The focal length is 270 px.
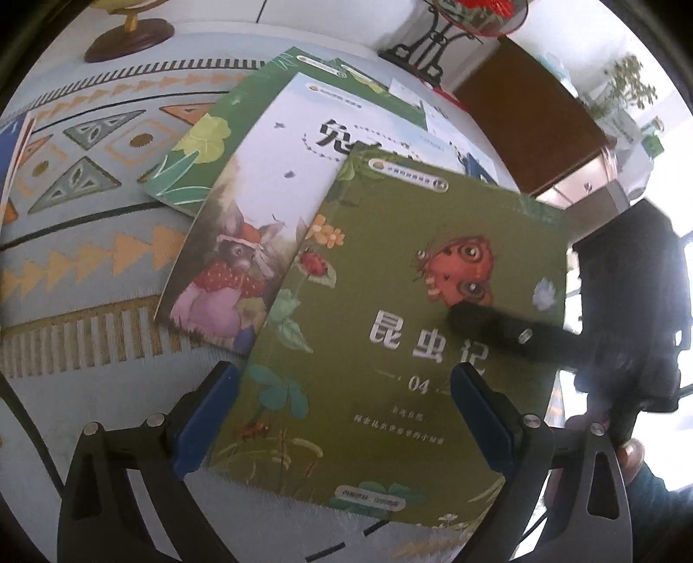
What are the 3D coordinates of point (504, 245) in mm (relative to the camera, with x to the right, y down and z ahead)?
(101, -27, 144)

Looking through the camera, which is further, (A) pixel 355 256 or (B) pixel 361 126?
(B) pixel 361 126

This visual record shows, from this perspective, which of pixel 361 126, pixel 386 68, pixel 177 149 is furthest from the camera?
pixel 386 68

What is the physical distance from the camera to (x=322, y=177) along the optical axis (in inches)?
6.26

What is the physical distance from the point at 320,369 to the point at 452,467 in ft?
0.289

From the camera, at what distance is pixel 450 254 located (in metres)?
0.146

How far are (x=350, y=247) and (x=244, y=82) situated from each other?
168mm

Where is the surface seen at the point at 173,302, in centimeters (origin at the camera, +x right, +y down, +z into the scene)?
(-8.6, 0.7, 11.4)

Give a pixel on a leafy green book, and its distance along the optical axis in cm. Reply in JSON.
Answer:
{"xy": [204, 160], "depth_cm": 13.3}

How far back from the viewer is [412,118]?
0.224 meters

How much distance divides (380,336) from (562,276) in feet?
0.413

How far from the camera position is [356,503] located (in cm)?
10.4

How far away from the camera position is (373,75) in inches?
12.09

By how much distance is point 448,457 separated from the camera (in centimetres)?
10.8

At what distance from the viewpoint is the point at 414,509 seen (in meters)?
0.101

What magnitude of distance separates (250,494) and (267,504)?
0.035 ft

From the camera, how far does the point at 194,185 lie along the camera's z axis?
12.9 cm

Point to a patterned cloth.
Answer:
(87, 208)

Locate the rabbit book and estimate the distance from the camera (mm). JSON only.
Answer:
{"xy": [260, 225], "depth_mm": 137}

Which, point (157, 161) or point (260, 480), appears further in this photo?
point (157, 161)
